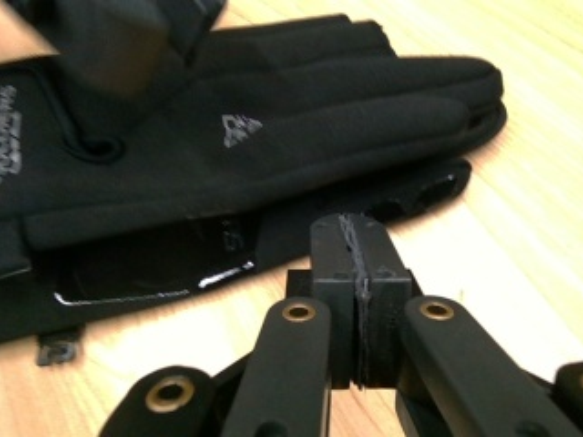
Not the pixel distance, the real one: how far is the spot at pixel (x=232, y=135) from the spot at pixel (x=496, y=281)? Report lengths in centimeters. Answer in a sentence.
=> Between the spot at pixel (x=232, y=135) and the spot at pixel (x=496, y=281), the distance is 10.1 centimetres.
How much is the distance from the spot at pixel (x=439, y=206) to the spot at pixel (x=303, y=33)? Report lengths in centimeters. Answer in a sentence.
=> The vector from the spot at pixel (x=439, y=206) to the spot at pixel (x=303, y=33) has a length of 8.7 centimetres.
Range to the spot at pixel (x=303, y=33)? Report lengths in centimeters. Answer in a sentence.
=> Relative to the camera, the spot at pixel (x=303, y=33) sits at a depth of 15.8 centimetres.
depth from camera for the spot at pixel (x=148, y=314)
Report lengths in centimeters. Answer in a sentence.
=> The range from the camera to the spot at pixel (x=148, y=314) is 13.5 centimetres.
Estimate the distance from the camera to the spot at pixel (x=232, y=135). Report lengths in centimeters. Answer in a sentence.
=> The estimated depth of the spot at pixel (x=232, y=135) from the camera is 13.4 centimetres.
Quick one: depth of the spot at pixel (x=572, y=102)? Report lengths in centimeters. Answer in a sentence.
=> Looking through the camera, the spot at pixel (x=572, y=102) is about 16.3 centimetres away.
